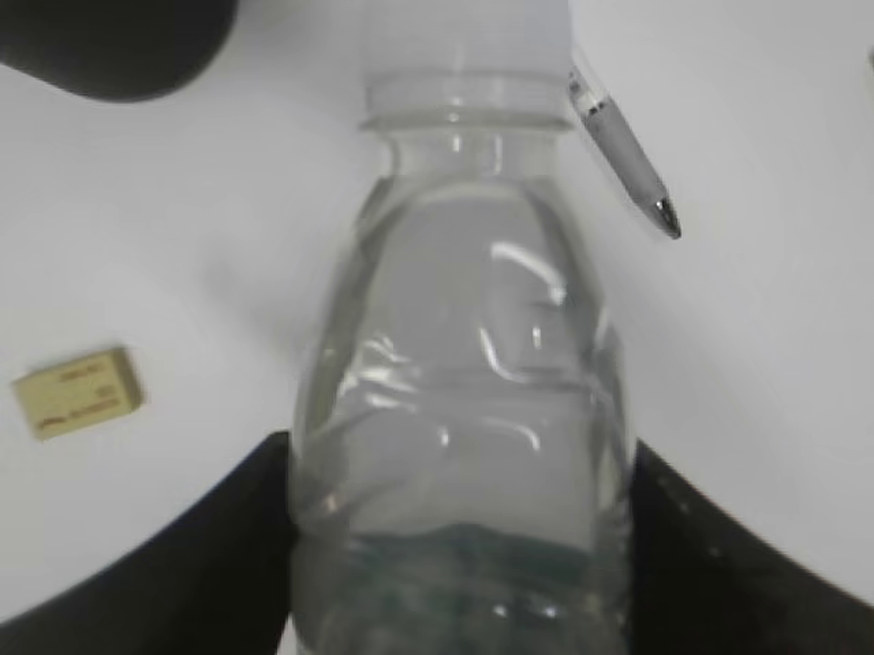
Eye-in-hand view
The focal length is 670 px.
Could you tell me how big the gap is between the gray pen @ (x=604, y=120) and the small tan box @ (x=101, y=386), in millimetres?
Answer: 169
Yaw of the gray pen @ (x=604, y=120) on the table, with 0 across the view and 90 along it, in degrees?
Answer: 55
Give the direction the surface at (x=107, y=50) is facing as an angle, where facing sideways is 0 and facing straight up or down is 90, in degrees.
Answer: 1
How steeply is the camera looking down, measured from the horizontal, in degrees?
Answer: 77
